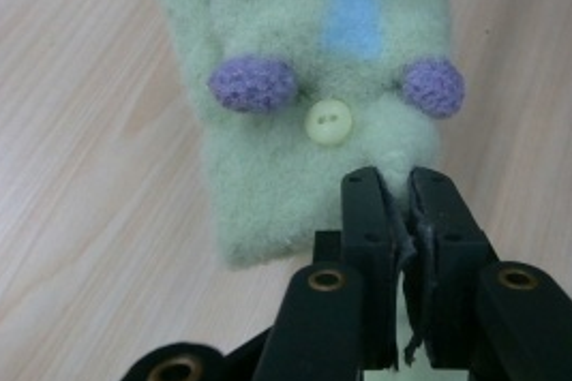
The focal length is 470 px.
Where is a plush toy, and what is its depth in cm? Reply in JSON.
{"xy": [309, 20], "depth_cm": 11.1}
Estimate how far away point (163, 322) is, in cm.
16.3
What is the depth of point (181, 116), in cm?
19.7
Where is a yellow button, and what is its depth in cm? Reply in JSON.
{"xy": [328, 120], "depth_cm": 9.6}
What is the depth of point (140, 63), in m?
0.21
